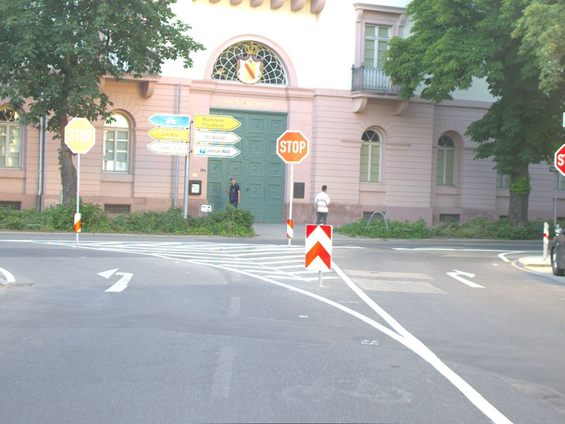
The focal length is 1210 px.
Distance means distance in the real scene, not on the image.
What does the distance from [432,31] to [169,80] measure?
10.4 meters

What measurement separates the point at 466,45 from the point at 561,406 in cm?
3550

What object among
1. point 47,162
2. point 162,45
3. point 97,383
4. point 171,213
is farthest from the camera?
point 47,162

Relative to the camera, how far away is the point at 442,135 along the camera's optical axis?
5180 cm

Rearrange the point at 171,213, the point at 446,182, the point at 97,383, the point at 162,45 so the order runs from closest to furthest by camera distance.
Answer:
the point at 97,383 → the point at 162,45 → the point at 171,213 → the point at 446,182

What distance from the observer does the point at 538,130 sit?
45990 millimetres

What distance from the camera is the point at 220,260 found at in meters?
26.4

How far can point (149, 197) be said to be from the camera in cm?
4626

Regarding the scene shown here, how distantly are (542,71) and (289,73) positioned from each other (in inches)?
469

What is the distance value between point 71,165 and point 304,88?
33.3 ft

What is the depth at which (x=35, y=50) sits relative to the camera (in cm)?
3756

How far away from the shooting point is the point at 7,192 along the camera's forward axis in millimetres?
44734

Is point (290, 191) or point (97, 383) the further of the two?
point (290, 191)

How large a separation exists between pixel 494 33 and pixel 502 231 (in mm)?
7477

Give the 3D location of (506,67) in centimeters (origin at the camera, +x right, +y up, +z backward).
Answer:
(800, 512, -4317)

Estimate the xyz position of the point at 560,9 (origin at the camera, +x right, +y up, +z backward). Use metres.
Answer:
(8.21, 5.94, -35.66)

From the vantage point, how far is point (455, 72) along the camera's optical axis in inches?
1745

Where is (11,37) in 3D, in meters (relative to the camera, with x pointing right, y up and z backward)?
(-8.72, 5.56, -38.99)

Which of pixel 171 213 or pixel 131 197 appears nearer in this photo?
pixel 171 213

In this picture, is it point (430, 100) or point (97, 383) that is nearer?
point (97, 383)

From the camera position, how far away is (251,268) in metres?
24.3

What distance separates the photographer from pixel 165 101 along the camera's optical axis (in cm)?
4653

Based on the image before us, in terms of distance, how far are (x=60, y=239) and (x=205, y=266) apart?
27.4 feet
